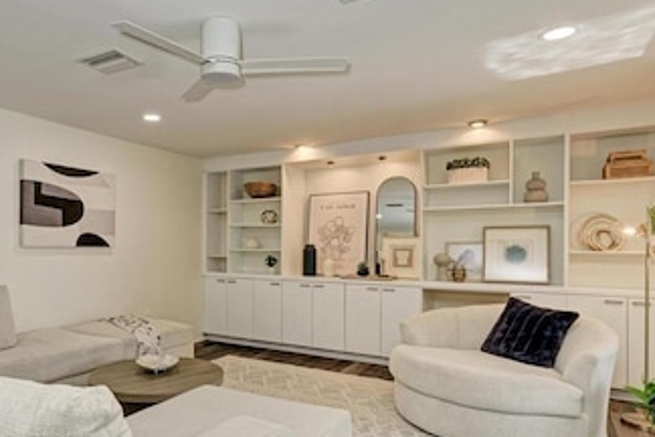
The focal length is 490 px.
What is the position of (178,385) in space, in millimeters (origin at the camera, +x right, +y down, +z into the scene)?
(-877, 972, 2657)

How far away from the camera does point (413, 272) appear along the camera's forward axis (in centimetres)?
530

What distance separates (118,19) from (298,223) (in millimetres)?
3723

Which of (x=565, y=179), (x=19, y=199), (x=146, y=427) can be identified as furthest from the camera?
(x=565, y=179)

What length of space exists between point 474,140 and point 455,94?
3.49 feet

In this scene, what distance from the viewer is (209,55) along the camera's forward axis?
2293 mm

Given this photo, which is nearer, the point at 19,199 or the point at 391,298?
the point at 19,199

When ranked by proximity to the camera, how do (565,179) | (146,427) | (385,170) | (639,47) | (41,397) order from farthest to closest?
1. (385,170)
2. (565,179)
3. (639,47)
4. (146,427)
5. (41,397)

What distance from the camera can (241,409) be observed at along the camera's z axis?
219 centimetres

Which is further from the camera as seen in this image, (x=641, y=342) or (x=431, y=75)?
(x=641, y=342)

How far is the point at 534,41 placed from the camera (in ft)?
9.58

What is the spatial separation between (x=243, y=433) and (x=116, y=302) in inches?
145

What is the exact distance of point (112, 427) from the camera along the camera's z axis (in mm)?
987

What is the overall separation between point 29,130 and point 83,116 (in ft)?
1.60

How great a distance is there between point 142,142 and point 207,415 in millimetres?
3643

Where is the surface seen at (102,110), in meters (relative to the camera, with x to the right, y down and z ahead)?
(-1.85, -0.87, 3.74)

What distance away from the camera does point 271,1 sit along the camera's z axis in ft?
7.24

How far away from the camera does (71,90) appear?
3.23 m

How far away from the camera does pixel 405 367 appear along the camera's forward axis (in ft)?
11.3

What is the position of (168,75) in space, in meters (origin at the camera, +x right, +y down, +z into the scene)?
(-1.05, -0.91, 3.05)

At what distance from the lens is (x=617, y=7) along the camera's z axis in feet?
8.37

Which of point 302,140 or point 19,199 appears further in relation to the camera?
point 302,140

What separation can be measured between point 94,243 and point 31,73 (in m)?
1.91
